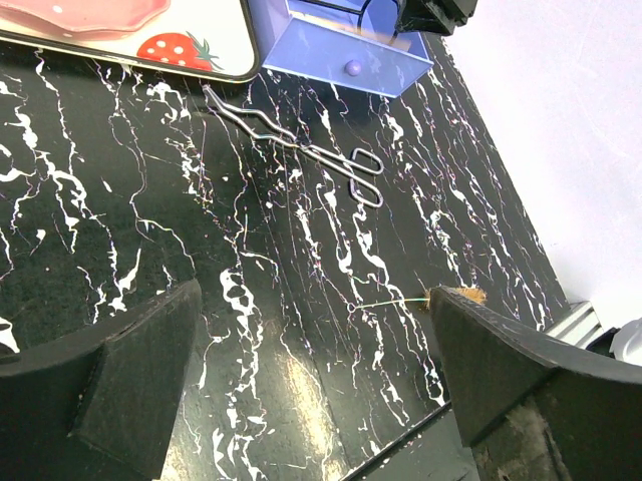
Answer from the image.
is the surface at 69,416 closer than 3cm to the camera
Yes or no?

No

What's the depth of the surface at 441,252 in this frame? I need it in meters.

About 0.515m

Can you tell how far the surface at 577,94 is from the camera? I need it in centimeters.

About 65.2cm

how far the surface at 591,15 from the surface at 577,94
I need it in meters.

About 0.118m

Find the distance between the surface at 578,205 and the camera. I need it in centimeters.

About 68.3cm

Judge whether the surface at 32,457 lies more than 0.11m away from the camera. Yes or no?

No

